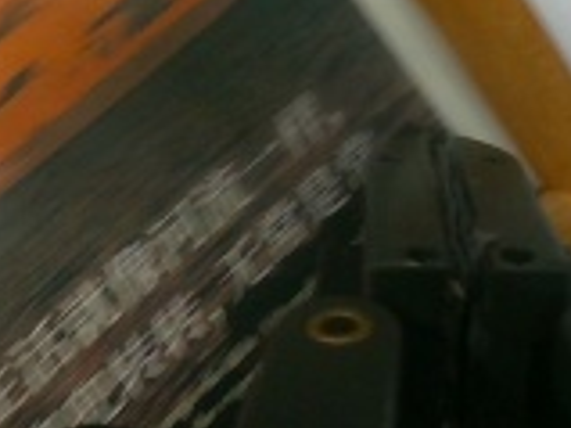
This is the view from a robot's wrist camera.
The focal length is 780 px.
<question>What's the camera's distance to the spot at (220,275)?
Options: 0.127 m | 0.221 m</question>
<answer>0.127 m</answer>
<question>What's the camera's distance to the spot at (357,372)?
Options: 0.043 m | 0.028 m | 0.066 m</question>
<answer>0.066 m</answer>
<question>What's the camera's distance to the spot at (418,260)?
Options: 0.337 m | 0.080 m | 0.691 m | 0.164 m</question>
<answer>0.080 m</answer>
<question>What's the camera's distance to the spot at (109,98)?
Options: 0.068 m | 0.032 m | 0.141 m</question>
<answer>0.141 m</answer>
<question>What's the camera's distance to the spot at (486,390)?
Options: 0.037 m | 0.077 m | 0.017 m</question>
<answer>0.077 m</answer>
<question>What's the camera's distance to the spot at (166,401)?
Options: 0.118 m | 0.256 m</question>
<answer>0.118 m</answer>
